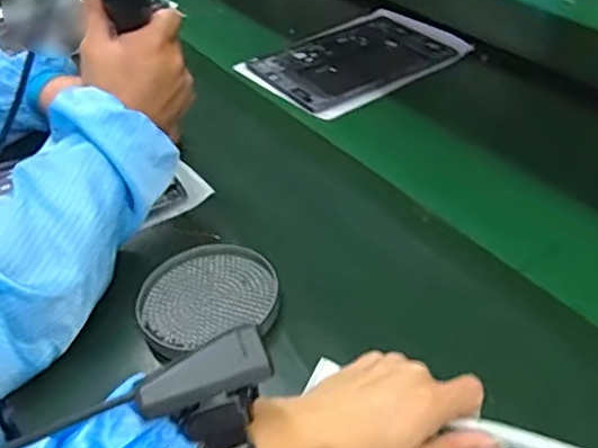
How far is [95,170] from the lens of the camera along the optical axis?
530 millimetres

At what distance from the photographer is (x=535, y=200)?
2.522ft

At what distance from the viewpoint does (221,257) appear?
565 millimetres

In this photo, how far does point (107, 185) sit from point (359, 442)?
0.305 m

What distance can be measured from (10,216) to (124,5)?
205 mm

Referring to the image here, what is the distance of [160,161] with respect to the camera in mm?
564

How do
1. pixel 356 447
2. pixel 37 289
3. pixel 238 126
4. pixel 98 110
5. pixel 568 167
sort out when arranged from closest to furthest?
pixel 356 447, pixel 37 289, pixel 98 110, pixel 238 126, pixel 568 167

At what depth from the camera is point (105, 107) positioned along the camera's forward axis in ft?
1.770

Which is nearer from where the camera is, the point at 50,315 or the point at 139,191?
the point at 50,315

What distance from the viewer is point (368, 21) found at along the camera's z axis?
39.13 inches

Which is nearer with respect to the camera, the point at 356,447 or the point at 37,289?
the point at 356,447

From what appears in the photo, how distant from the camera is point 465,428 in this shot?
355 mm

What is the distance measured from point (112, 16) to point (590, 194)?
579 millimetres

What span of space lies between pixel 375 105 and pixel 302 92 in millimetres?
98

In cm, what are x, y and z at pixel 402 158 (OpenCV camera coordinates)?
(13.2, -8.3, 78.6)

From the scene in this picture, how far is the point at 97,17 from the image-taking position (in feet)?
1.819

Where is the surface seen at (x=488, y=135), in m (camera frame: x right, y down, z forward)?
(0.245, -0.114, 0.795)

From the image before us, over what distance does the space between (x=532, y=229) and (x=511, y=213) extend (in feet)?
0.104

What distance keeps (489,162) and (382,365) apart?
48.0cm

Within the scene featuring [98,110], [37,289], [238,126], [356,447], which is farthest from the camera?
[238,126]

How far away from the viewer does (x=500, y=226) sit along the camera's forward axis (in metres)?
0.775

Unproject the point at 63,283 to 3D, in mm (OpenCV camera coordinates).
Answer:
(-176, 44, 488)

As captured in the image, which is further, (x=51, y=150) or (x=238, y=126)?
(x=238, y=126)
